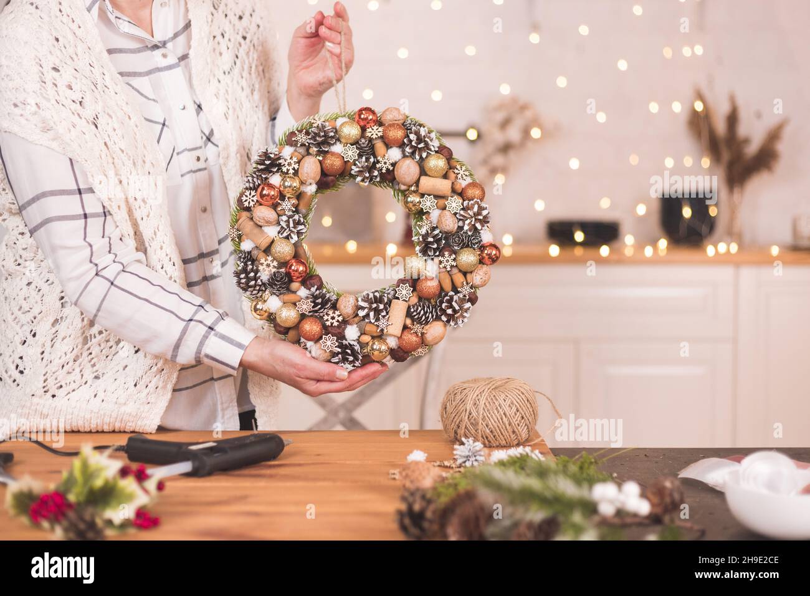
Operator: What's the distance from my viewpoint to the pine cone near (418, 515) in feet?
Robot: 3.4 feet
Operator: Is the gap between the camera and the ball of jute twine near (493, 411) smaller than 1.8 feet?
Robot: nope
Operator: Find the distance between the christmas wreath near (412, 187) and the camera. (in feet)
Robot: 4.4 feet
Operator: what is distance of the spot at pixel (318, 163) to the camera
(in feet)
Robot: 4.3 feet
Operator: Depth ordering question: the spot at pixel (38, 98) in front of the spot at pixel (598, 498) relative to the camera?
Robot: nope
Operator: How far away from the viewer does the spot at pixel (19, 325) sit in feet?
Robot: 4.6 feet
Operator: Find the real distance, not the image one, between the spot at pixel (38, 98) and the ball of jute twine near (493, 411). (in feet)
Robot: 2.1 feet
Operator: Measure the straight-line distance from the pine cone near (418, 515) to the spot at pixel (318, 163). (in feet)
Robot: 1.5 feet
